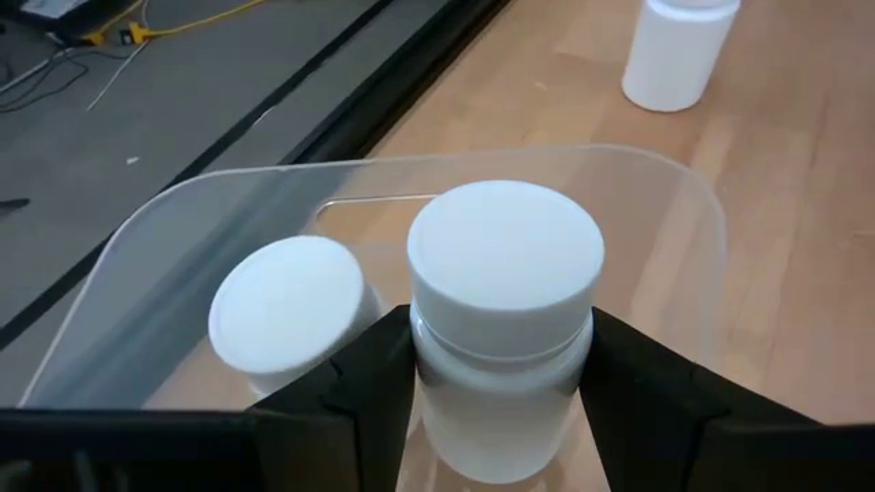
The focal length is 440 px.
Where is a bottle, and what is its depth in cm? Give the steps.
Position in the image: (681, 29)
Edges: (634, 38), (715, 60)
Span in the image = √((715 − 634)² + (60 − 38)²) = 84 px
Real span ≈ 3.8 cm
Depth = focal length × real span ÷ span in the image = 440 × 3.8 ÷ 84 = 19.9 cm
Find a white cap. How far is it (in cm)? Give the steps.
Position in the image: (506, 245)
Edges: (412, 270), (599, 270)
Span in the image = 599 − 412 = 187 px
Real span ≈ 3.2 cm
Depth = focal length × real span ÷ span in the image = 440 × 3.2 ÷ 187 = 7.5 cm
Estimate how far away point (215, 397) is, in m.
0.16
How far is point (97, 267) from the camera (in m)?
0.10
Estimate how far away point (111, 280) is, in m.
0.10
